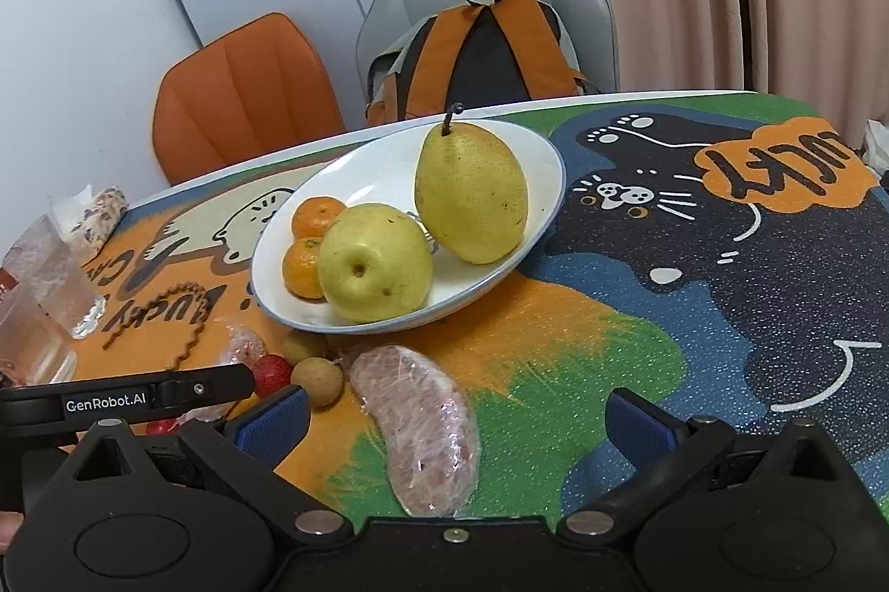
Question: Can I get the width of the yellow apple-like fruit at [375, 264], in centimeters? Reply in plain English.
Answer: The yellow apple-like fruit at [375, 264] is roughly 5.7cm across.

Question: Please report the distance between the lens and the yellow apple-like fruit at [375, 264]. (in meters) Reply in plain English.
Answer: The estimated depth of the yellow apple-like fruit at [375, 264] from the camera is 0.209m.

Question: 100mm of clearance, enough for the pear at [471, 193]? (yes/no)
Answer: yes

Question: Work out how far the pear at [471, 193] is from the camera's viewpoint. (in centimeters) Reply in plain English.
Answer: The pear at [471, 193] lies at roughly 21.8cm from the camera.

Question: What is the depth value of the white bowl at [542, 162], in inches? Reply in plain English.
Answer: Relative to the camera, the white bowl at [542, 162] sits at a depth of 10.9in.

